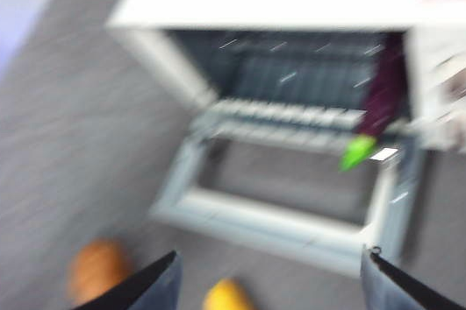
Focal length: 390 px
Should the gripper head right in the camera's view if it wants to get sideways closer to the eggplant? yes
If the gripper moves left in the camera's view, relative to the eggplant is it heading away from it or toward it? away from it
